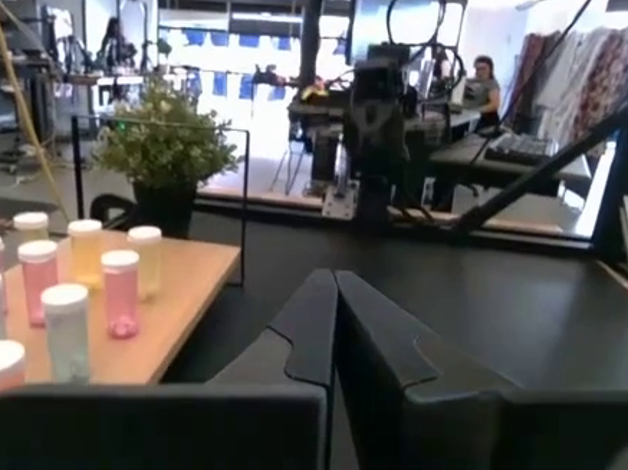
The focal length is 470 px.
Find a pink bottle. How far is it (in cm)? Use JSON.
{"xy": [118, 260], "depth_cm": 34.6}
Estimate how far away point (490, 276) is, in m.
0.61
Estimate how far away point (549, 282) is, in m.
0.60
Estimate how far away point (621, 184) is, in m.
0.70
